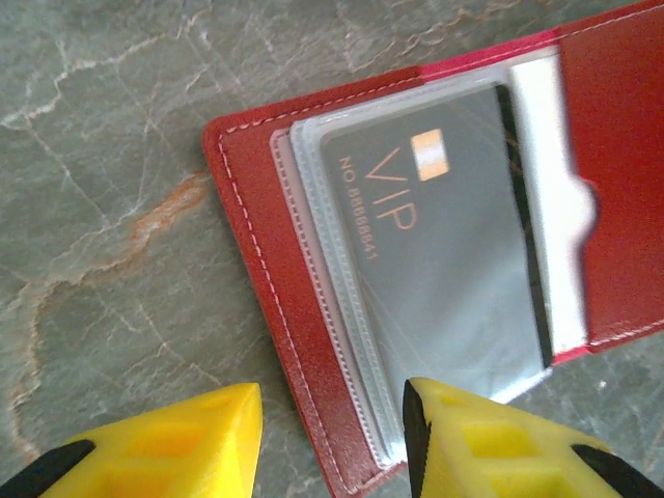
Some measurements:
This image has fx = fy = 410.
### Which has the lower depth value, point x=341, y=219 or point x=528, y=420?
Of point x=341, y=219 and point x=528, y=420, the camera is closer to point x=528, y=420.

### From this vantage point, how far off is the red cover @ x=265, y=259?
The red cover @ x=265, y=259 has a depth from the camera of 9.4 centimeters.

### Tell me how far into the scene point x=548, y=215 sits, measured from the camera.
Point x=548, y=215 lies at roughly 11.6 centimeters from the camera.

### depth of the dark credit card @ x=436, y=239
From the lens, the dark credit card @ x=436, y=239 is about 10.3 centimeters away.

